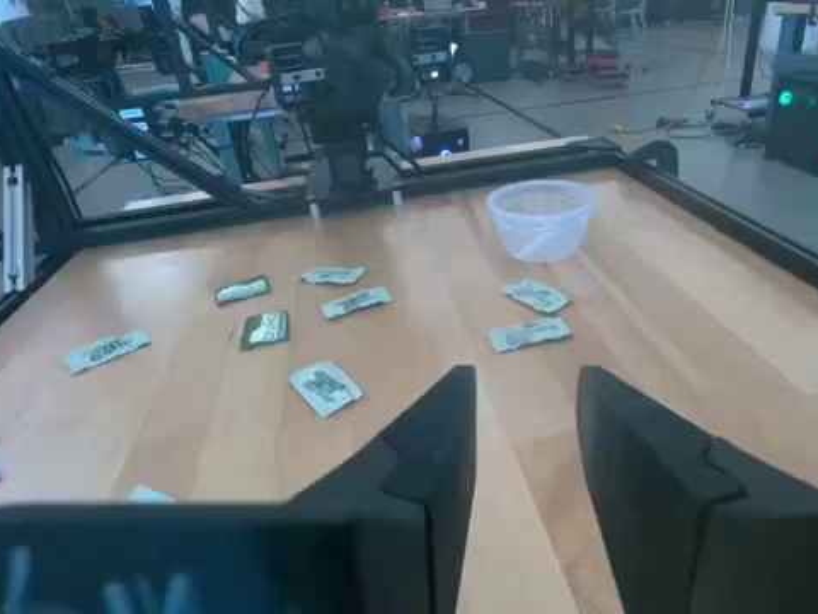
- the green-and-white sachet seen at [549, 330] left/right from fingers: 4.4cm right
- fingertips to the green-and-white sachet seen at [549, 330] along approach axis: 30.4cm
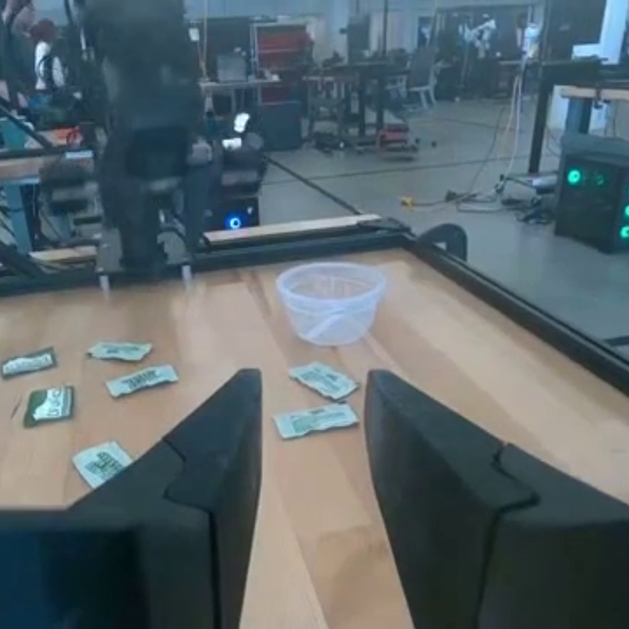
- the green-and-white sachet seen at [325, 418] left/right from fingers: 3.9cm right
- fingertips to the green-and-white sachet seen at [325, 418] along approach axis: 28.7cm
